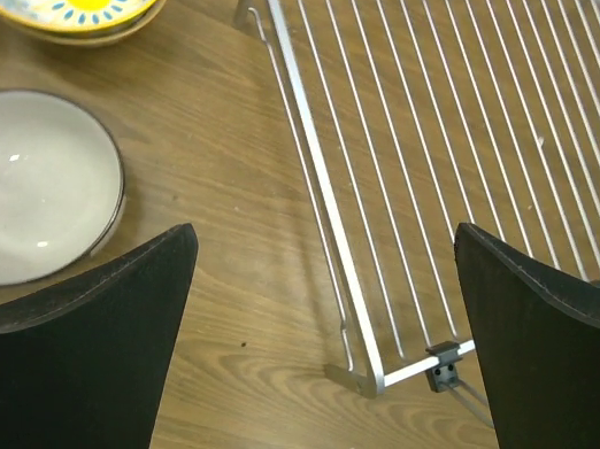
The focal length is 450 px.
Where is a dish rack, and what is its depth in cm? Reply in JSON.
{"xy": [489, 103], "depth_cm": 45.7}
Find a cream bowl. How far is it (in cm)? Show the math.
Location: (46, 162)
Edge pixels: (48, 94), (48, 275)
Size in the image = 275 - 94 = 181 px
Physical size ≈ 10.6 cm
Depth = focal length · physical size / size in the image = 450 · 10.6 / 181 = 26.4 cm
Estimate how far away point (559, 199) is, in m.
0.455
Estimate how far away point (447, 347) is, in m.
0.305
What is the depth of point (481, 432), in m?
0.371
